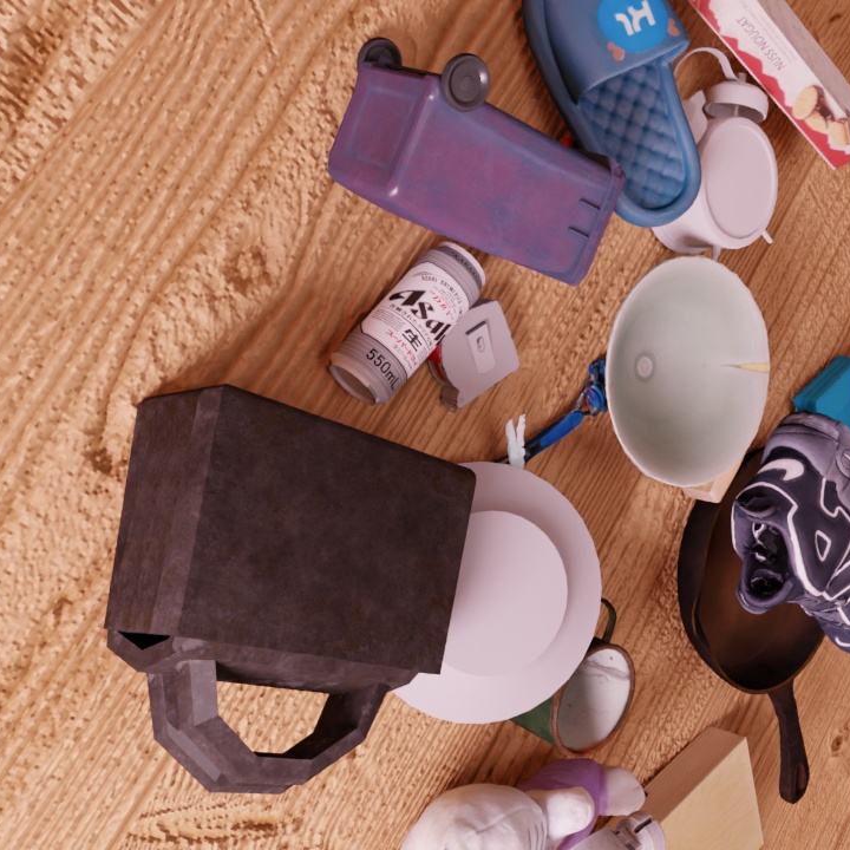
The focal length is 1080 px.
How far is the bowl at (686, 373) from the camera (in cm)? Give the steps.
Edges: (686, 256), (686, 491)
Real span ≈ 17.9 cm
Apparent span = 491 - 256 = 235 px
Depth = focal length · real span / apparent span = 1080 · 17.9 / 235 = 82.3 cm
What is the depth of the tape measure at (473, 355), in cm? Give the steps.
Edges: (432, 376), (507, 323)
Real span ≈ 6.1 cm
Apparent span = √((507 - 432)² + (376 - 323)²) = 92 px
Depth = focal length · real span / apparent span = 1080 · 6.1 / 92 = 71.6 cm
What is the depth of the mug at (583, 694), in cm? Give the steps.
Edges: (616, 610), (525, 731)
Real span ≈ 11.2 cm
Apparent span = √((616 - 525)² + (731 - 610)²) = 151 px
Depth = focal length · real span / apparent span = 1080 · 11.2 / 151 = 80.1 cm
